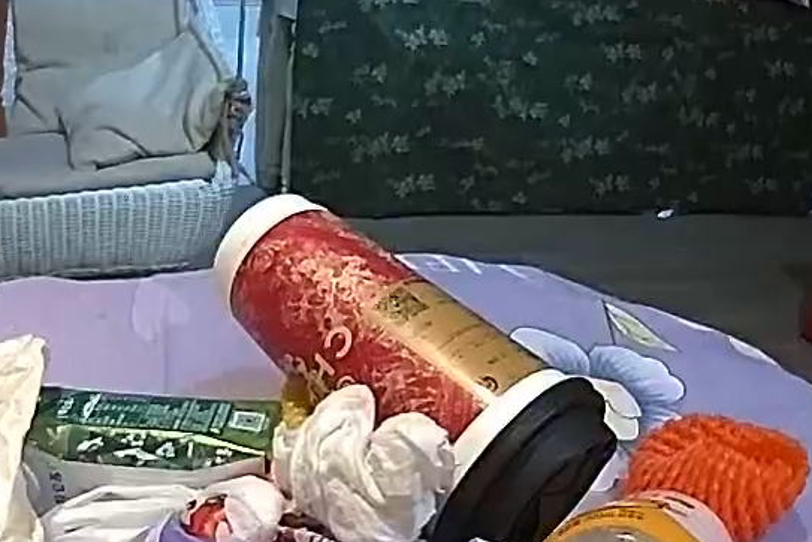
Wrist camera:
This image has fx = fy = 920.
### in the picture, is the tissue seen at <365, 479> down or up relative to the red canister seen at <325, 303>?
Down

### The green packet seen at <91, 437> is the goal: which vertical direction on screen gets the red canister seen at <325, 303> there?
Down

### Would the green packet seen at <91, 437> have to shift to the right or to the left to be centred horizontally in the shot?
Right

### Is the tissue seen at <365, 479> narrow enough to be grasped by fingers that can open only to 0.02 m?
Nope

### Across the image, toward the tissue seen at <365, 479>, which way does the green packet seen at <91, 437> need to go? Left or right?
Right

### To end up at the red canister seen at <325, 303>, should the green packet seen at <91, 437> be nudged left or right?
Right

